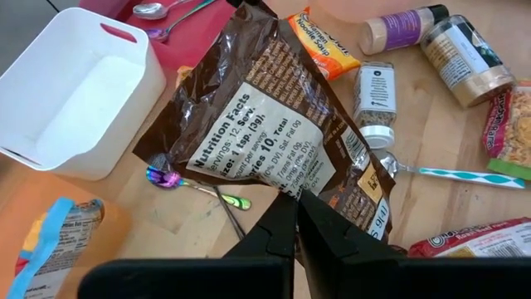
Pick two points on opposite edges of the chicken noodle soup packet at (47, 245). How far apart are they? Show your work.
True span: about 4.8 cm
Opposite edges: (28, 234), (75, 261)
Span in pixels = sqrt((75 - 28)^2 + (261 - 234)^2) = 54 px
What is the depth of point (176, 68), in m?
0.398
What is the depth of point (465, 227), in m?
0.306
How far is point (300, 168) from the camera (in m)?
0.101
